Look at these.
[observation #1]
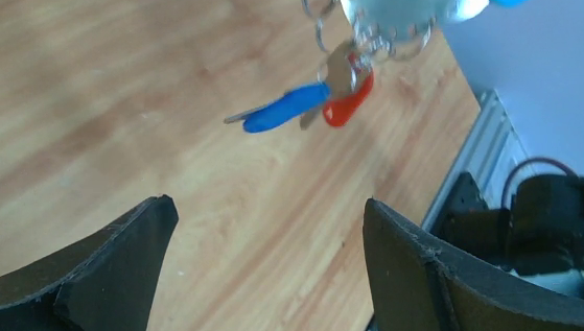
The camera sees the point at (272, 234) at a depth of 13.8 inches.
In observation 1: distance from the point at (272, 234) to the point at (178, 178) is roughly 3.5 inches
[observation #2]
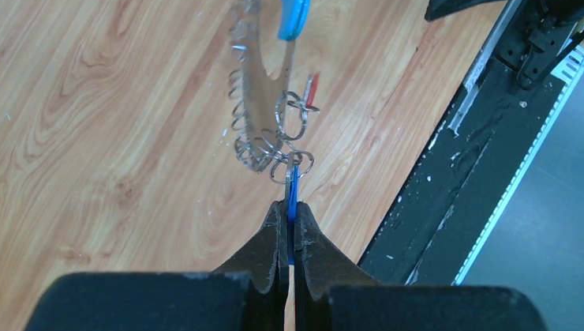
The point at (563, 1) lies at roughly 15.0 inches from the camera.
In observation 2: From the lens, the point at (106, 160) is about 14.3 inches away.
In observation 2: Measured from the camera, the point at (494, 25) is 16.2 inches away.
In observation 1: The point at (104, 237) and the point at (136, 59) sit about 8.8 inches from each other.
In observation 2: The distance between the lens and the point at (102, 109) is 14.1 inches.
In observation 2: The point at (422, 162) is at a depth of 16.1 inches.
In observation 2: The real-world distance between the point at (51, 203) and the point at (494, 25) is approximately 21.6 inches.
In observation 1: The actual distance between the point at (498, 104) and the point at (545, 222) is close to 14.0 inches.
